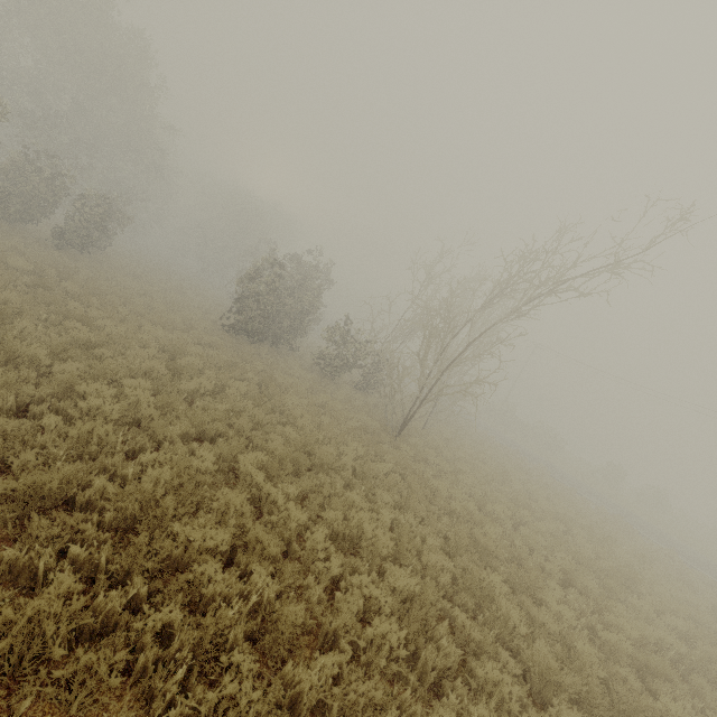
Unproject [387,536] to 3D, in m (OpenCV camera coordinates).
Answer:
(0.53, 3.30, 6.66)

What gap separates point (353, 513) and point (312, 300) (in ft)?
56.8

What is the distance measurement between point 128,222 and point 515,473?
29479 mm

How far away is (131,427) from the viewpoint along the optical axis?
7.37 meters

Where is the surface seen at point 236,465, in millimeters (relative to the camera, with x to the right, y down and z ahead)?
(-2362, 2079, 6965)

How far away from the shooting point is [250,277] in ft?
59.9

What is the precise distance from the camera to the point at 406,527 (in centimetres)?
782

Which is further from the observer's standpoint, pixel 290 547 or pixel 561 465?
pixel 561 465

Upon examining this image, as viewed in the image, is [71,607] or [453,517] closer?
[71,607]

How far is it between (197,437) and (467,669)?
654 cm

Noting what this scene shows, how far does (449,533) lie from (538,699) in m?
3.63

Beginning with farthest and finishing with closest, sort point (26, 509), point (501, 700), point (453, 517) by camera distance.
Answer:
point (453, 517) > point (501, 700) > point (26, 509)

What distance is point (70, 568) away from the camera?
4.00 metres

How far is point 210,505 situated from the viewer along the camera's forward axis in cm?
577

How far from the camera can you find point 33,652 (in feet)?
9.84

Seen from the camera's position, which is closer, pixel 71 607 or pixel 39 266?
pixel 71 607

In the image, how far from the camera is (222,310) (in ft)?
86.8

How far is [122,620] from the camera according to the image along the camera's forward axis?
3582mm

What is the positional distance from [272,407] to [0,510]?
7731 mm

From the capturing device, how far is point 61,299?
36.8 ft

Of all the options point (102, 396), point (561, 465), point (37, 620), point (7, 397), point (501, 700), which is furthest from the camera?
point (561, 465)
